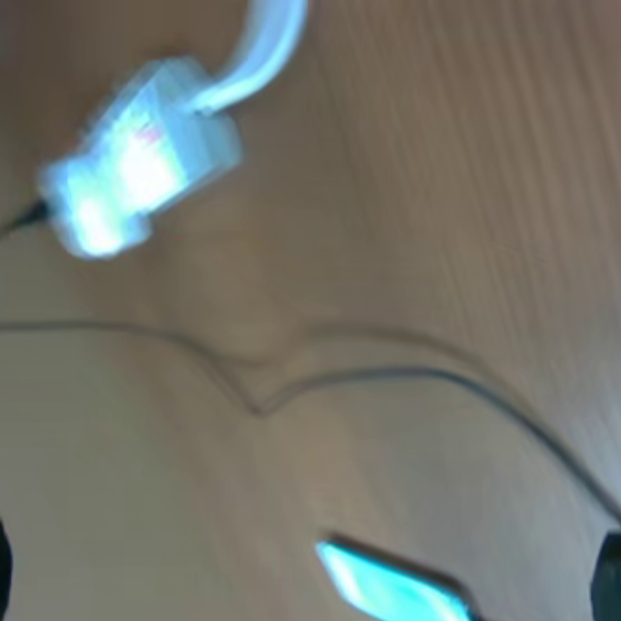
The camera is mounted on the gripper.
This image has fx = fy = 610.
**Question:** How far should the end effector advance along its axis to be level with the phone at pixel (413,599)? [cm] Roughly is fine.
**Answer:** 25 cm.

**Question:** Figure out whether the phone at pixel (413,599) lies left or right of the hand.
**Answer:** Right.

